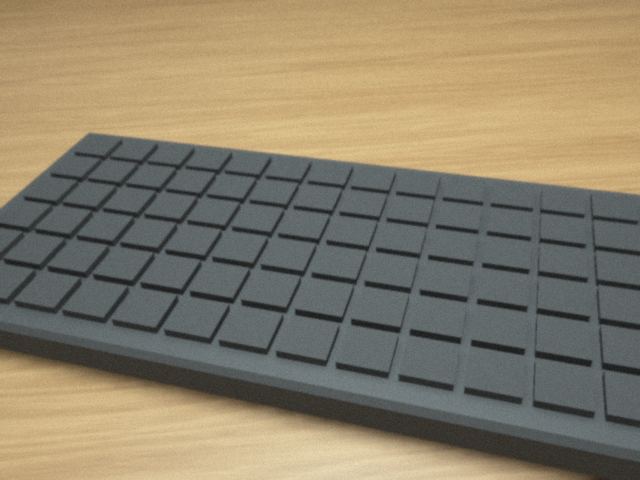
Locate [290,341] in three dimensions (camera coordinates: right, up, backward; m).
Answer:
(-0.009, -0.031, -0.201)

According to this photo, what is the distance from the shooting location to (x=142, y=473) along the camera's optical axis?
185 millimetres

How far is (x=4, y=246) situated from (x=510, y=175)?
0.219 m

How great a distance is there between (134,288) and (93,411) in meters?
0.043

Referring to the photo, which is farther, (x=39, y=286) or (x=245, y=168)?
(x=245, y=168)

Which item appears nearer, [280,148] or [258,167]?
[258,167]

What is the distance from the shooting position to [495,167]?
0.308m

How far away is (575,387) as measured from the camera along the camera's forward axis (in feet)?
0.598

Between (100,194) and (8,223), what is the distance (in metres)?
0.037

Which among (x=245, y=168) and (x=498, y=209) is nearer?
(x=498, y=209)

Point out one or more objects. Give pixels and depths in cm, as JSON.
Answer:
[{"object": "keyboard", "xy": [340, 293], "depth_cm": 21.7}]

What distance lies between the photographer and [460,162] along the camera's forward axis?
31.3 centimetres

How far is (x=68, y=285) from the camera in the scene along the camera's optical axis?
226mm

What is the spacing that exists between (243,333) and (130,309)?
4.1 cm

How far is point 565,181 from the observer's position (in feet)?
0.973

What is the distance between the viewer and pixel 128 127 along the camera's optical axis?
1.170 ft

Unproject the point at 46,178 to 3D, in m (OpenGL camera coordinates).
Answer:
(-0.120, 0.027, -0.284)

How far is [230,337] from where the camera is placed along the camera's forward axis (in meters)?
0.203
